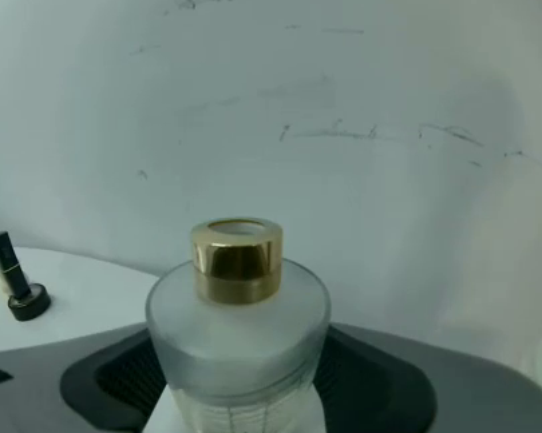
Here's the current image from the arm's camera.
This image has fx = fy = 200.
Prompt: Which would the camera see as farther away: the point at (171, 43) or the point at (113, 274)?
(A) the point at (171, 43)
(B) the point at (113, 274)
Response: B

Prompt: How far back from the lens is the point at (79, 103)?
(A) 0.18 m
(B) 0.25 m
Response: A

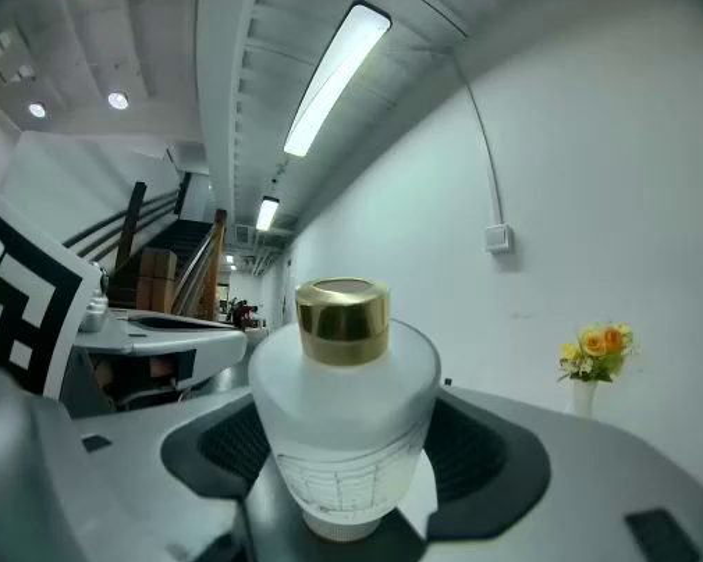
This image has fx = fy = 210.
Prompt: Which would the camera see as farther away: the bottle seen at (343, 409) or the point at (176, 355)?
(A) the bottle seen at (343, 409)
(B) the point at (176, 355)
Response: B

Prompt: How far back from the lens is the point at (391, 273)?
(A) 1.20 m
(B) 0.62 m
(C) 0.32 m
Response: A

